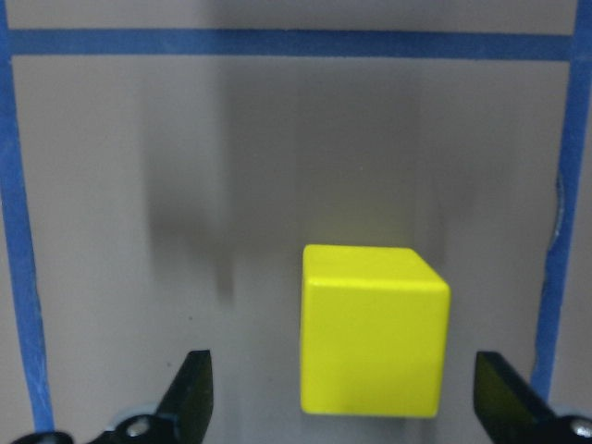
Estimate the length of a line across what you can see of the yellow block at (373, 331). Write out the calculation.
True size ≈ 4.8 cm
Endpoints: (300, 328), (446, 334)
Size in the image = √((446 - 300)² + (334 - 328)²) = 146 px
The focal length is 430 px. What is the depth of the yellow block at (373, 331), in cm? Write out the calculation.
Distance = focal length · true size / size in the image = 430 · 4.8 / 146 = 14.1 cm
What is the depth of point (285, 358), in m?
0.20
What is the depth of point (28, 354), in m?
0.20
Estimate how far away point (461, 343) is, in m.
0.20
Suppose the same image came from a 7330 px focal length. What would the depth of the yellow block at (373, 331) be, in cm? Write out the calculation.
Distance = focal length · true size / size in the image = 7330 · 4.8 / 146 = 241.0 cm
